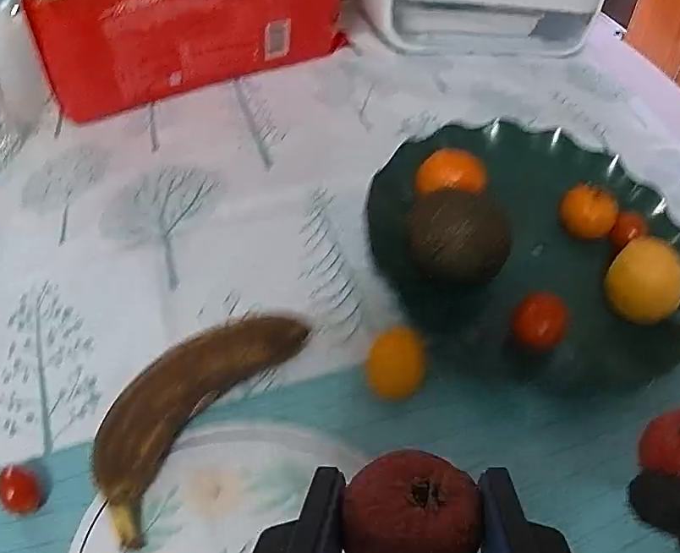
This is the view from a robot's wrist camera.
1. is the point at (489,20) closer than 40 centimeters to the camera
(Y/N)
N
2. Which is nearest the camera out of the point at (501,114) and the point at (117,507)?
point at (117,507)
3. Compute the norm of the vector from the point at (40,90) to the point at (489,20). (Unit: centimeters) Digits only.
47.9
